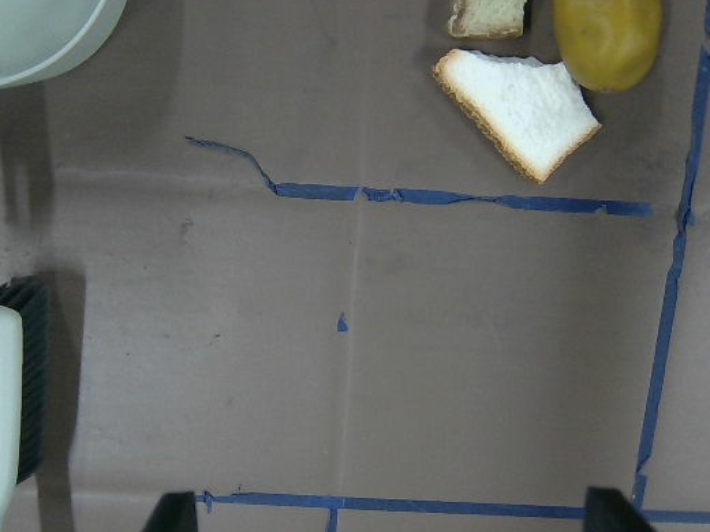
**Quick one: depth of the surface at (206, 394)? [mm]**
474 mm

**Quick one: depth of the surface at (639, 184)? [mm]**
459 mm

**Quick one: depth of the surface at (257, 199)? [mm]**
450 mm

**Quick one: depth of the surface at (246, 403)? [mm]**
476 mm

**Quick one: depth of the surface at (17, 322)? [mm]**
406 mm

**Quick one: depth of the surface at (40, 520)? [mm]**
488 mm

